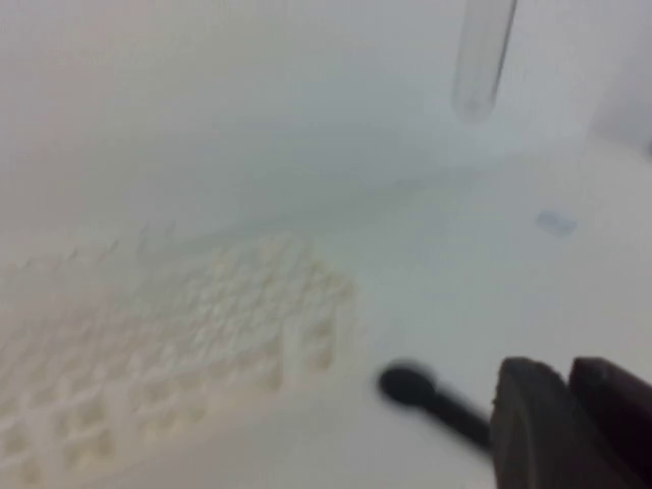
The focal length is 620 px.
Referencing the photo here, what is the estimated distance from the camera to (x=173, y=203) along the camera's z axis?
0.54 meters

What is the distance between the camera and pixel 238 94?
52.1cm

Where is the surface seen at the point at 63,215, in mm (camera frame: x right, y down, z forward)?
(-202, -30, 491)

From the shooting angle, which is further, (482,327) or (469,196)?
(469,196)

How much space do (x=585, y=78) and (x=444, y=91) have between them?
22.4cm

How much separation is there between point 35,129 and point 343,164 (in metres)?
0.29

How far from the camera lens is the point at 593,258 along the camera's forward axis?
1.750 feet

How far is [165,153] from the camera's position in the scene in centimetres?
51.3

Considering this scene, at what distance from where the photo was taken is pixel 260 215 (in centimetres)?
59.7

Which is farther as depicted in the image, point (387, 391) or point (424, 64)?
point (424, 64)

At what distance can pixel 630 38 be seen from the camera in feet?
2.49

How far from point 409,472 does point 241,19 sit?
1.162 ft

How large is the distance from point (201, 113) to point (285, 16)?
10.5 cm

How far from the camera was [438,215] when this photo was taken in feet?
1.99

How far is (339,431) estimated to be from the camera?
15.03 inches

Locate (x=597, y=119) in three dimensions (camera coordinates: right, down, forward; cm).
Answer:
(35.7, -17.2, 80.1)

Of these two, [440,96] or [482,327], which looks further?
[440,96]

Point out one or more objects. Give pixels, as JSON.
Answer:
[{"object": "rack", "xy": [152, 358]}]
